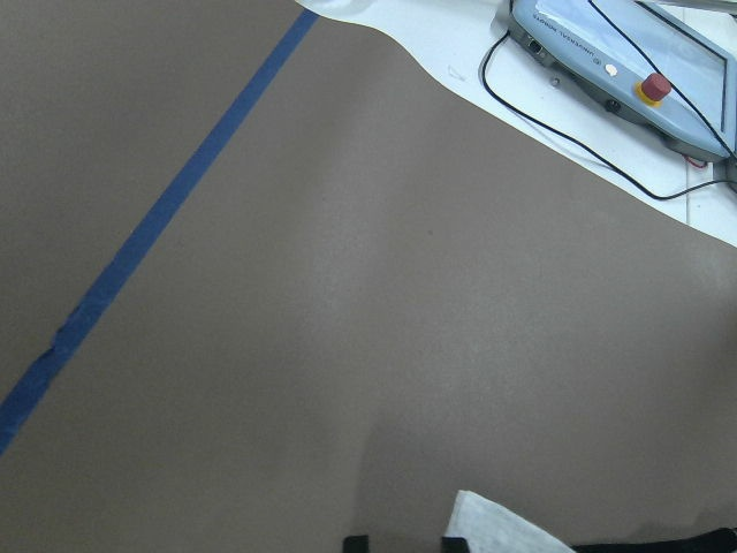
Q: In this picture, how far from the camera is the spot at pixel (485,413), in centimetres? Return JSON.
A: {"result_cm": 25.6}
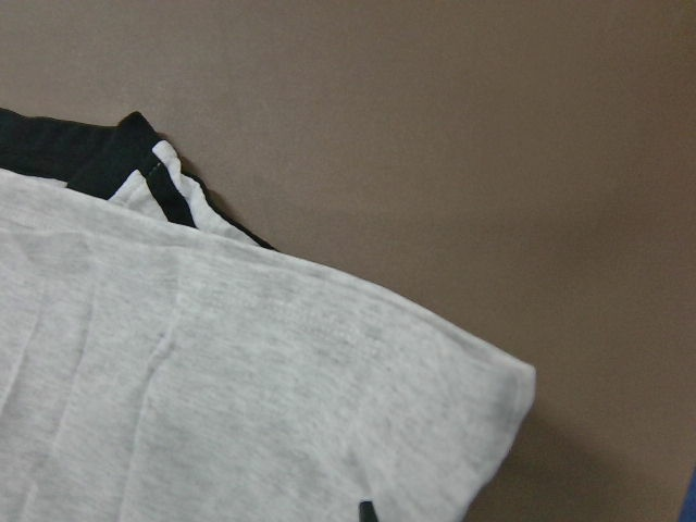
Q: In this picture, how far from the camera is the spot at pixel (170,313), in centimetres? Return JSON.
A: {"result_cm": 20.7}
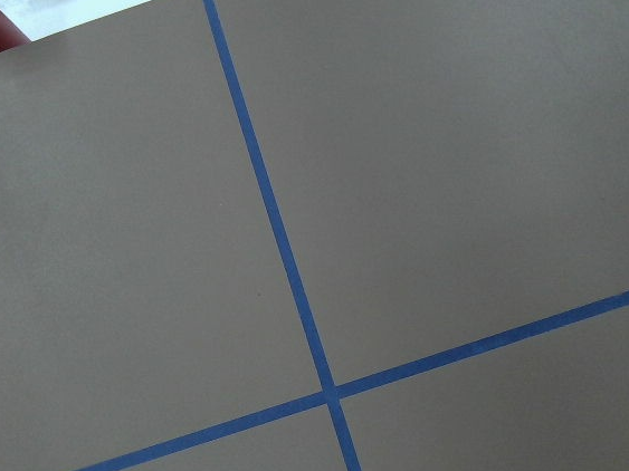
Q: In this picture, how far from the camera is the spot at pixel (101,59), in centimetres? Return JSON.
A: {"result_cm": 49.4}
